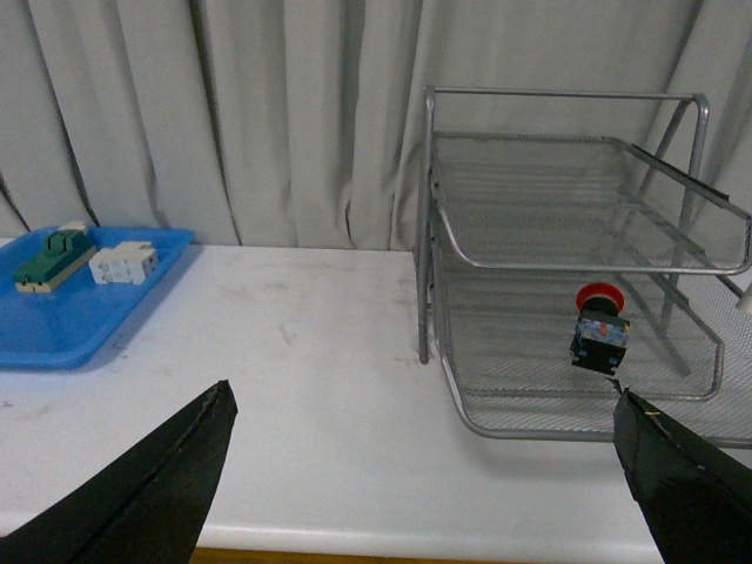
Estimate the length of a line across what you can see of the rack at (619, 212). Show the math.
Actual span ≈ 29.5 cm
Edge pixels: (416, 262), (743, 270)
Apparent span = √((743 - 416)² + (270 - 262)²) = 327 px
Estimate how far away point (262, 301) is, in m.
0.616
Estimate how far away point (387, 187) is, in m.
0.681
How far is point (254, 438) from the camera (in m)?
0.418
